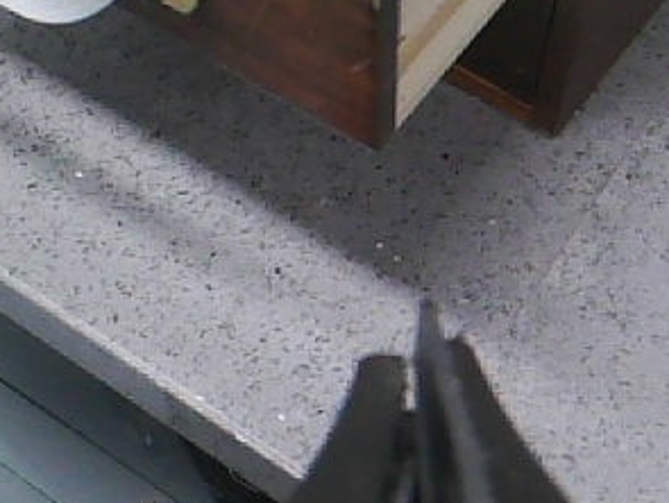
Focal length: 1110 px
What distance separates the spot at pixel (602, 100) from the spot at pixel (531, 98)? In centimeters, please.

4.2 cm.

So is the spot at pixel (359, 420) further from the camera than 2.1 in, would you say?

Yes.

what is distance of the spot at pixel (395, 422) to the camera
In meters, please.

0.097 m.

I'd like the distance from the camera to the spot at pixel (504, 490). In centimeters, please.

8.6 cm.

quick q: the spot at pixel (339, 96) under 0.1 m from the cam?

No.

